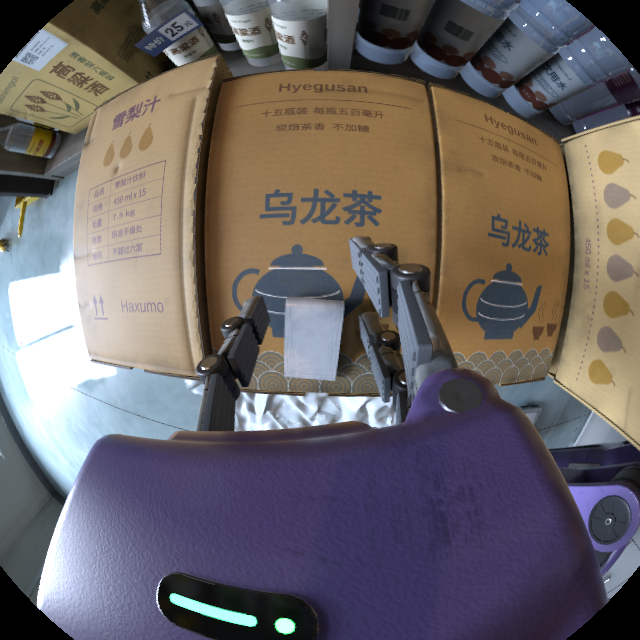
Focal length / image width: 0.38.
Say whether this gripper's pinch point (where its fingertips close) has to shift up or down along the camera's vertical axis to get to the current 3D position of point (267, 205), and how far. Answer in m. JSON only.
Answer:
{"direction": "up", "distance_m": 0.090}

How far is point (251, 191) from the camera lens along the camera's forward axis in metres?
0.178

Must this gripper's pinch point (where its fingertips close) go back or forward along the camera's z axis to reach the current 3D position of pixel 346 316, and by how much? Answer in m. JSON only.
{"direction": "forward", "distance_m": 0.058}

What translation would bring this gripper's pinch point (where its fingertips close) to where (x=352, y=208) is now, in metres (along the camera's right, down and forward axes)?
(0.032, -0.086, 0.034)

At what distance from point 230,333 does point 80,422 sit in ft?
3.386

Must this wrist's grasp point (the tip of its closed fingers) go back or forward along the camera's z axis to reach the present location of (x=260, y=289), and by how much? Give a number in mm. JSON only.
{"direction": "forward", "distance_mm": 53}

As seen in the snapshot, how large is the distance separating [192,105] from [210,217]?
4.91 inches

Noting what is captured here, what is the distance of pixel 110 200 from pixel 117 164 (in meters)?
0.041

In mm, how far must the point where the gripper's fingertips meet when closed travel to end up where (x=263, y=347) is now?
86

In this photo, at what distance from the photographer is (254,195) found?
7.05 inches

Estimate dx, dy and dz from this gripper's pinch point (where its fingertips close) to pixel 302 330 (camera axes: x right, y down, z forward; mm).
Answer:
(-8, 12, 49)

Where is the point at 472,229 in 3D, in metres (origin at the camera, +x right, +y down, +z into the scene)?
(0.139, -0.082, 0.181)

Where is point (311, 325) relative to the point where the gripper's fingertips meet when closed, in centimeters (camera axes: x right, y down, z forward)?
(-0.1, 0.8, 4.7)

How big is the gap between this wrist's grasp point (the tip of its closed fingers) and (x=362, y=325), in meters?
0.037

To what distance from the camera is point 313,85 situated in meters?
0.148

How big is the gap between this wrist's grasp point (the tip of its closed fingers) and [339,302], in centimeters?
5.0

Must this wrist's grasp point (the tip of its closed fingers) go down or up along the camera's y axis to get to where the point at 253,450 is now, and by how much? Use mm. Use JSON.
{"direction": "down", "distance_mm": 23}

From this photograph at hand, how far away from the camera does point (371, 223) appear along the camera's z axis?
18.4cm

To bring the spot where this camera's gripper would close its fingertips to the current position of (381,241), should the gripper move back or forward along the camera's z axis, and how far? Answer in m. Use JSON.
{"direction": "forward", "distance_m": 0.041}

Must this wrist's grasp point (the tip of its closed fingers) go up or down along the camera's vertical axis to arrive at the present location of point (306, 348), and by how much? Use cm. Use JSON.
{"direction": "down", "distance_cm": 2.8}
